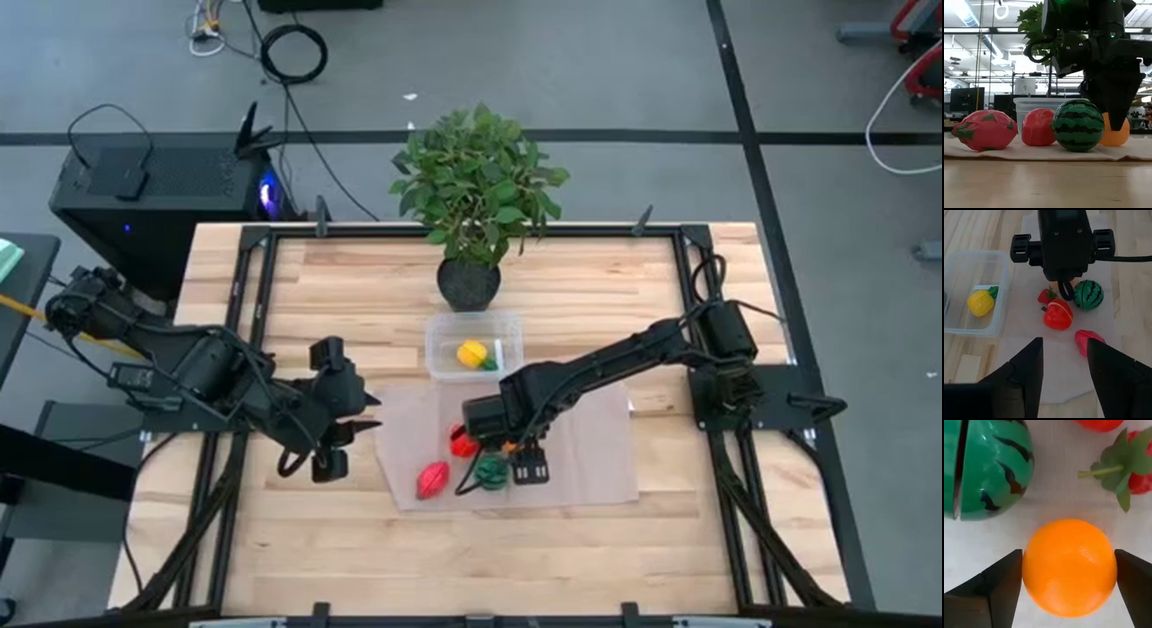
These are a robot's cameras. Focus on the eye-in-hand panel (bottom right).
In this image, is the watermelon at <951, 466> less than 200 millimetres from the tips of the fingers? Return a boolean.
True

